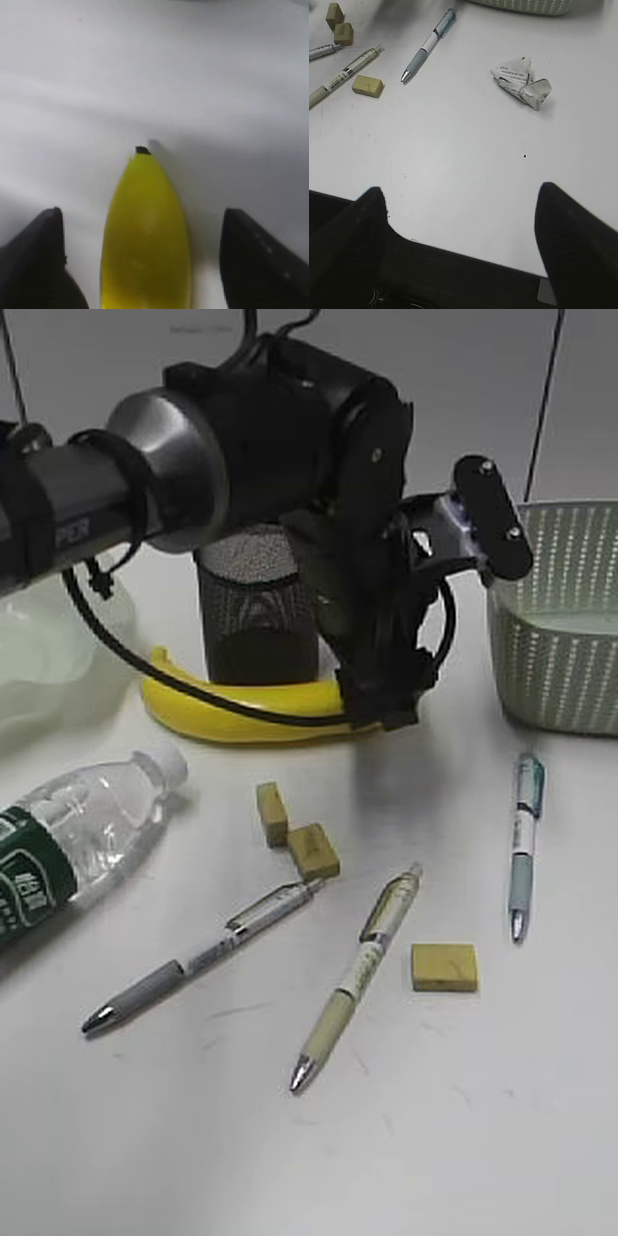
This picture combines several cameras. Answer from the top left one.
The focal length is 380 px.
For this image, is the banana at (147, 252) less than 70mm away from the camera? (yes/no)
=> No
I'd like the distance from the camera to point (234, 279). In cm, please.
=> 10.8cm
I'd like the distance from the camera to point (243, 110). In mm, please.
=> 148mm
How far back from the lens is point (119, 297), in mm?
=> 132mm
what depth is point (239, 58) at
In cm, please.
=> 14.6cm
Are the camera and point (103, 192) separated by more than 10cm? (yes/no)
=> Yes
